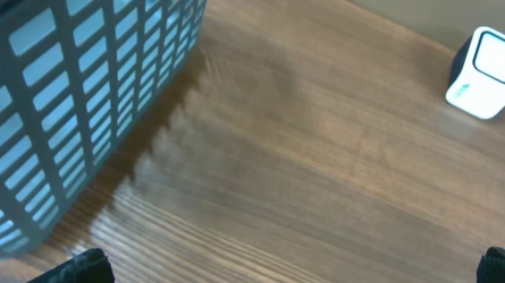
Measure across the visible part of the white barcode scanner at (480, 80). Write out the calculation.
Real size ≈ 14.1 cm
Endpoints: (466, 111), (504, 34)
Apparent size = √((504 - 466)² + (111 - 34)²) = 86 px
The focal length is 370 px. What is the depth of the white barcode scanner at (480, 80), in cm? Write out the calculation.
Distance from the camera = focal length · real size / apparent size = 370 · 14.1 / 86 = 60.7 cm
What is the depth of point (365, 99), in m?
0.559
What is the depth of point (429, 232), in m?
0.459
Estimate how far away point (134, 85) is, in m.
0.329
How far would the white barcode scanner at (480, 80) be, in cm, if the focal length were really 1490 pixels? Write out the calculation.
Distance from the camera = focal length · real size / apparent size = 1490 · 14.1 / 86 = 244.3 cm
